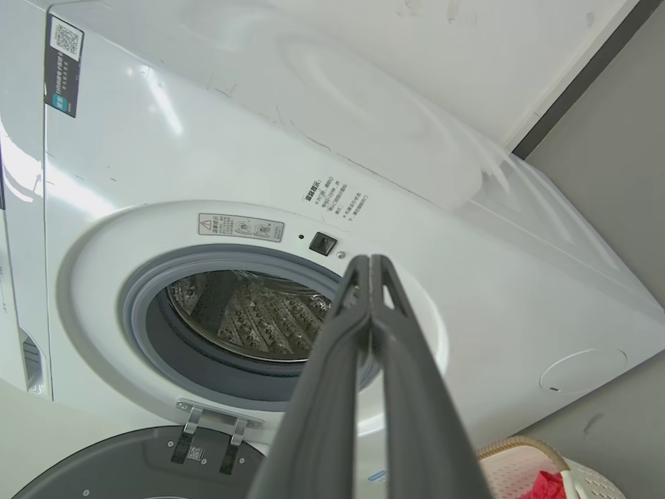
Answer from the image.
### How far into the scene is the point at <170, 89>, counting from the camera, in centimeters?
about 24.5 centimeters

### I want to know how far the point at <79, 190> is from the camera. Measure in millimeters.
about 307 millimeters

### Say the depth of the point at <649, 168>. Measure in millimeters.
about 516 millimeters

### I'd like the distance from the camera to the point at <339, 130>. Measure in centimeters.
about 30.2 centimeters

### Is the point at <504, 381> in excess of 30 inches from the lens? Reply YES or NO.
NO

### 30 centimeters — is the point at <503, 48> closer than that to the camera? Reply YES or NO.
NO

